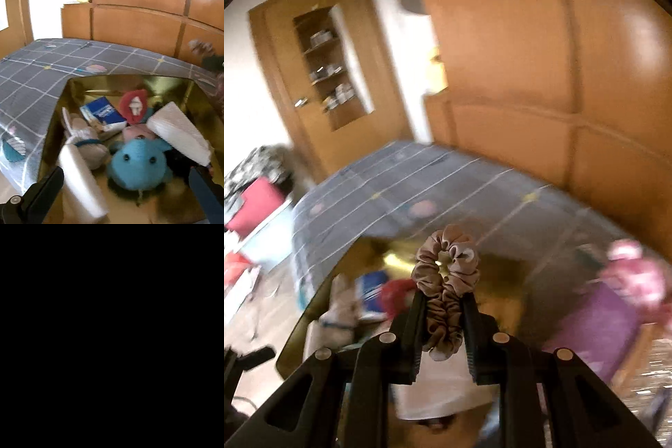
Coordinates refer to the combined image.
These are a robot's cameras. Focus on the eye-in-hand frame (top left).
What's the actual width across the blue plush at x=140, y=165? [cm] About 7.6 cm, judging by the image.
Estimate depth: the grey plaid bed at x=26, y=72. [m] I'd say 0.428 m.
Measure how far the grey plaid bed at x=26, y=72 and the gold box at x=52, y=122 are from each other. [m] It comes to 0.344 m.
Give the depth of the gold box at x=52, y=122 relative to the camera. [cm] Roughly 22.3 cm.
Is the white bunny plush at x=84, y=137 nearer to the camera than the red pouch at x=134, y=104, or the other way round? The white bunny plush sits closer.
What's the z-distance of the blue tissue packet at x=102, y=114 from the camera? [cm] About 26.6 cm.
